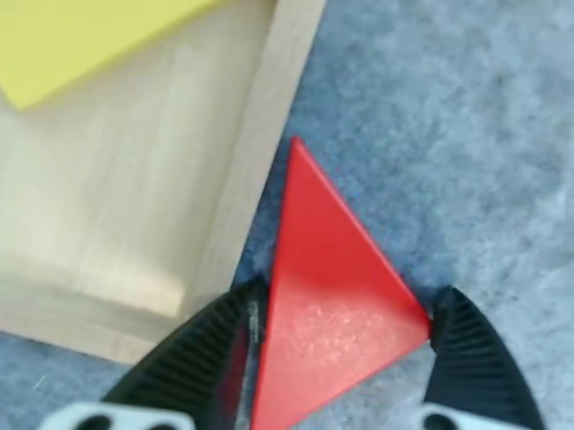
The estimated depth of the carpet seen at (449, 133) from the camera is 10.4 cm.
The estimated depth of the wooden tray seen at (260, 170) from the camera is 10.1 cm.
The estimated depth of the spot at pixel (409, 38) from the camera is 9.7 cm.
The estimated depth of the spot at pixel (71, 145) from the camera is 10.4 cm.
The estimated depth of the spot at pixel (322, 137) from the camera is 10.5 cm.
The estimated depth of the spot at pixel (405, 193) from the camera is 10.9 cm.
